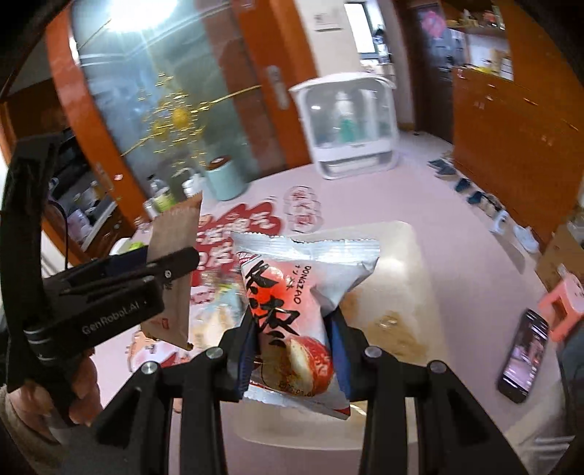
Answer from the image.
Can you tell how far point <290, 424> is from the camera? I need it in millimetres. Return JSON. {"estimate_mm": 243}
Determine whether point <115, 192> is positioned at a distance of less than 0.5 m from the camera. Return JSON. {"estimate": false}
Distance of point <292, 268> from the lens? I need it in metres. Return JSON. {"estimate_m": 0.113}
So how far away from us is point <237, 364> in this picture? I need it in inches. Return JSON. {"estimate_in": 2.8}
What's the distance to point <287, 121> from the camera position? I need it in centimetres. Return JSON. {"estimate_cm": 66.3}
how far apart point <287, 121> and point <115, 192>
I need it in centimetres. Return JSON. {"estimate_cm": 79.6}
